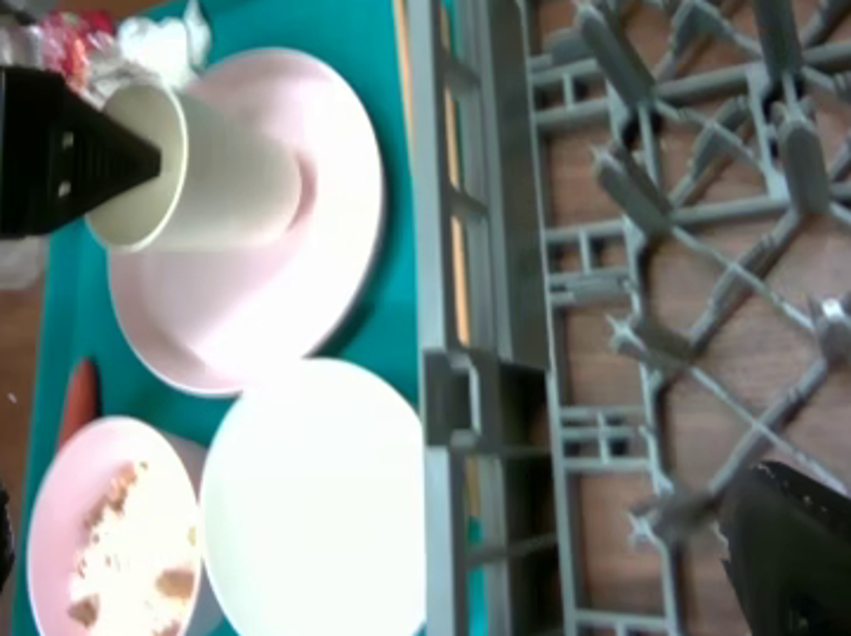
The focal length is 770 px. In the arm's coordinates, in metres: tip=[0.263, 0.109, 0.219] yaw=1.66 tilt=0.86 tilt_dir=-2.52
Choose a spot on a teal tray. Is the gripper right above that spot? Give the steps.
Teal tray: pixel (305, 1)
Where the gripper would land: (678, 464)
Error right in the image ~ -0.179 m
Error up in the image ~ 0.253 m
Image right, in the arm's axes = (cos(yaw), sin(yaw)) = (cos(1.66), sin(1.66)) = (-0.089, 0.996)
Image up, in the arm's axes = (-sin(yaw), cos(yaw)) = (-0.996, -0.089)
Move = error right * image right + error up * image up = -0.179 * (-0.089, 0.996) + 0.253 * (-0.996, -0.089) = (-0.236, -0.201) m
New position = tip + move = (0.263, 0.109) + (-0.236, -0.201) = (0.027, -0.092) m
Distance to move = sqrt((-0.236)**2 + (-0.201)**2) = 0.310 m
Lined up (within 0.02 m)? 0.310 >= 0.02, so no
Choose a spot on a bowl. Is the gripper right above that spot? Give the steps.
Bowl: pixel (109, 444)
Where the gripper would land: (678, 464)
Error right in the image ~ -0.275 m
Error up in the image ~ 0.006 m
Image right, in the arm's axes = (cos(yaw), sin(yaw)) = (cos(1.66), sin(1.66)) = (-0.089, 0.996)
Image up, in the arm's axes = (-sin(yaw), cos(yaw)) = (-0.996, -0.089)
Move = error right * image right + error up * image up = -0.275 * (-0.089, 0.996) + 0.006 * (-0.996, -0.089) = (0.018, -0.274) m
New position = tip + move = (0.263, 0.109) + (0.018, -0.274) = (0.281, -0.165) m
Distance to move = sqrt(0.018**2 + (-0.274)**2) = 0.275 m
Lined up (within 0.02 m)? 0.275 >= 0.02, so no
